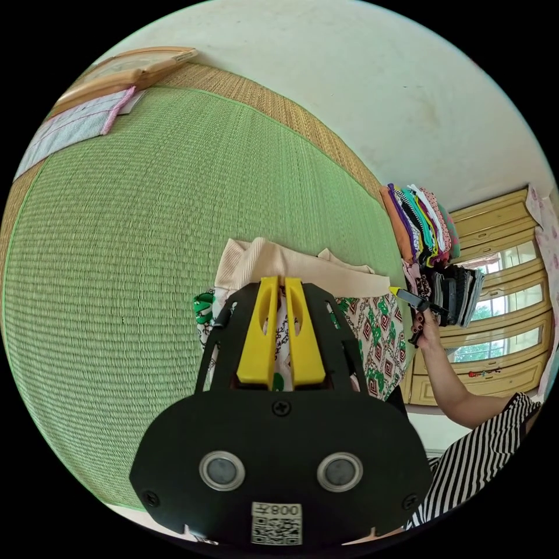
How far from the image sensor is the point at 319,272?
13.18 inches

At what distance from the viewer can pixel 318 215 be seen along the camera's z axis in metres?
0.391

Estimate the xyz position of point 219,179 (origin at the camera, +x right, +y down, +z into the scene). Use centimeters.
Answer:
(-10.9, -18.2, 24.3)

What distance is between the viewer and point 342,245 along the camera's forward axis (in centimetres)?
43.3

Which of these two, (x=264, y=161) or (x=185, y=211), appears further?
(x=264, y=161)

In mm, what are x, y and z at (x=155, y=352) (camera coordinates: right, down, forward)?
(-150, 83, 151)

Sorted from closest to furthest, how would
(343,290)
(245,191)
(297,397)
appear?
1. (297,397)
2. (245,191)
3. (343,290)

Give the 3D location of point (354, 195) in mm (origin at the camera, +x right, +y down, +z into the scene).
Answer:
(303, -361, 584)

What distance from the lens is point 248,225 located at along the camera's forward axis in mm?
264

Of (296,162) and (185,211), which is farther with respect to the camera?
(296,162)

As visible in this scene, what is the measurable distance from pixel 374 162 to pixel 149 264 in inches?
52.49

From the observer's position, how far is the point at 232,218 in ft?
0.813

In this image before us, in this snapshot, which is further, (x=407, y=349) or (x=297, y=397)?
(x=407, y=349)

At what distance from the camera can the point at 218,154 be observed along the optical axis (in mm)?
247

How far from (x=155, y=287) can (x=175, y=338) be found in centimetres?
6.7

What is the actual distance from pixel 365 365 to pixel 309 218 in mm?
421

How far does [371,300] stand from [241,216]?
0.441m

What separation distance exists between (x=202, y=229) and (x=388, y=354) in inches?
26.37

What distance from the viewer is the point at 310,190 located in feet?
1.282

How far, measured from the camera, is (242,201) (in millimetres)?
264

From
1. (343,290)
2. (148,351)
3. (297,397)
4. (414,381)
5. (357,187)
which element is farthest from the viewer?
(414,381)

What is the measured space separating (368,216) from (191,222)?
0.691m

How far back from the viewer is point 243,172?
27.5 centimetres
